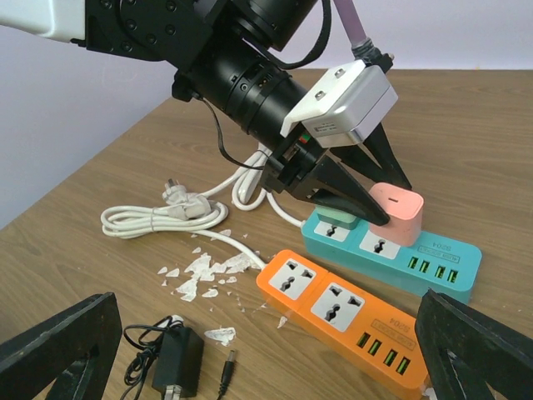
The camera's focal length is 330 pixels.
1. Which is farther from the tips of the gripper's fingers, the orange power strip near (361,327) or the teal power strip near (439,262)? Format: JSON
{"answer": "teal power strip"}
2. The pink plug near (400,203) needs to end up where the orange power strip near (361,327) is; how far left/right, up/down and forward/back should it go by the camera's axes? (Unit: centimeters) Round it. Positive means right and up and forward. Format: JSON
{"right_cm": -3, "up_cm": -10, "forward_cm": 0}
